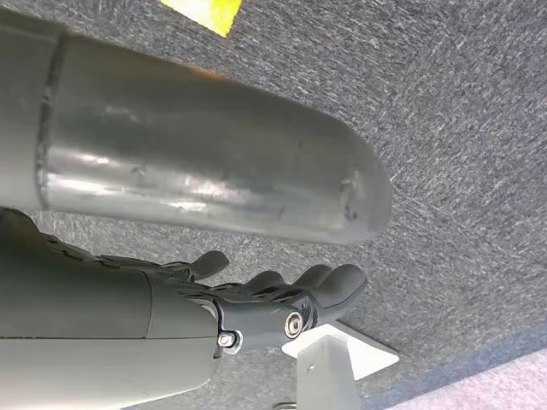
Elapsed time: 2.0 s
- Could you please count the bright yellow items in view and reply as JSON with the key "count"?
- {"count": 1}
- In terms of depth, which comes first from the camera: the surface at (540, 322) or the surface at (541, 229)?
- the surface at (541, 229)
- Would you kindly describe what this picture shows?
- A dark robotic hand with jointed fingers is seen above a grey, carpet-like surface, with a large rounded grey object beside it and a bit of yellow at the top edge.
- The surface at (409, 285) and the carpeted floor at (500, 128): which of them is farther from the lens?
- the surface at (409, 285)
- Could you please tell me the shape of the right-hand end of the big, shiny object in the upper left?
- Its right-hand end is rounded, like a blunt dome.
- What is the true 3D distance from the surface at (541, 229) to the carpeted floor at (500, 128)?
- 34.9cm
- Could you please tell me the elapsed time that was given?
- The elapsed time given is 2.0 s.
